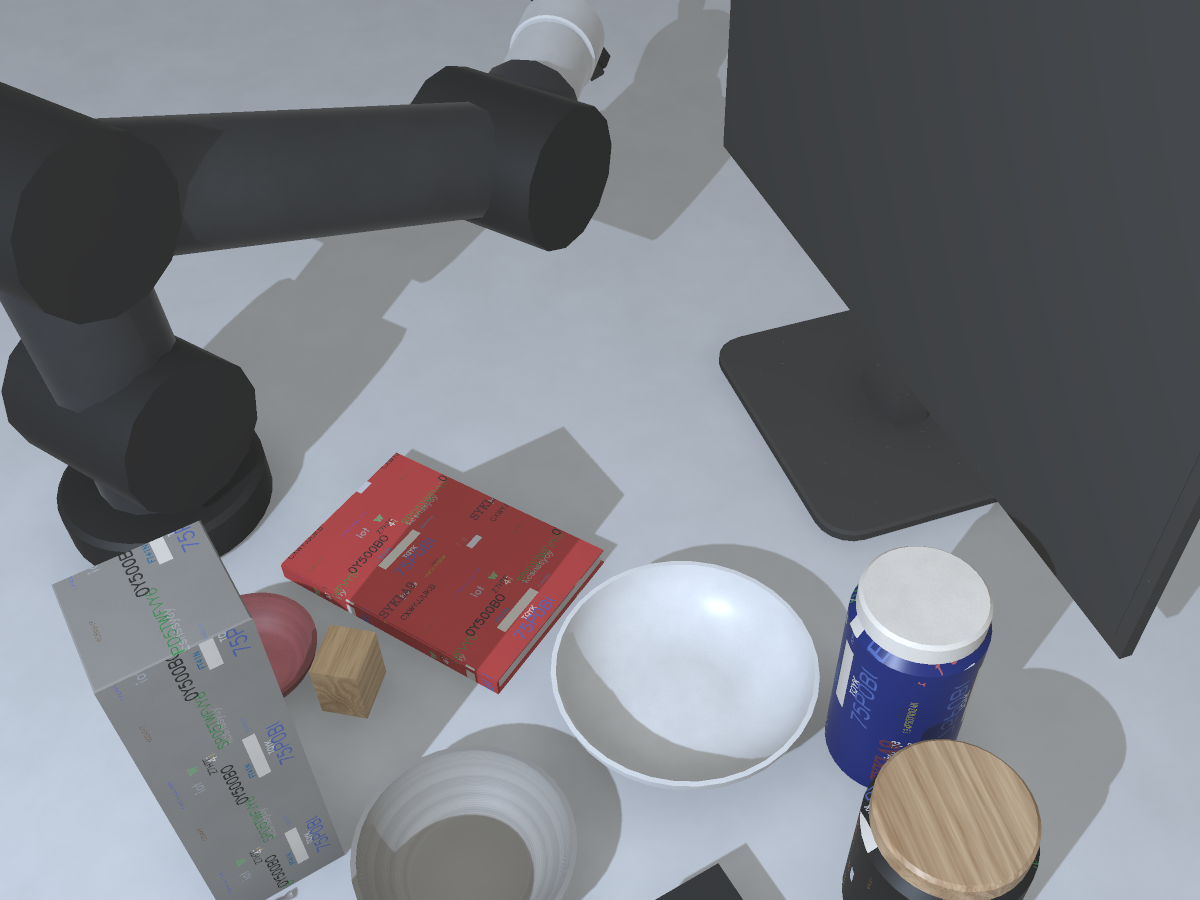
Prompt: For this image, determine the depth of the bowl located at (685,675). Measure in centimetres. Answer in JSON.
Response: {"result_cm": 73.9}

Prompt: For my depth test, please say which of the box located at (201,712) and the spot at (238,352) is the farther object. Answer in JSON.
Response: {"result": "spot at (238,352)"}

Prompt: If I'm looking through this camera, how far away is the jar located at (944,828) (centimetres)? Answer in JSON.
Response: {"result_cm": 56.0}

Prompt: From the camera's viewpoint, is the spot at (178,640) closer in than the spot at (881,587)? Answer in JSON.
Response: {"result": true}

Prompt: Which is closer to where the photo was taken from, the spot at (749,194) or the spot at (229,784)? Answer in JSON.
Response: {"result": "spot at (229,784)"}

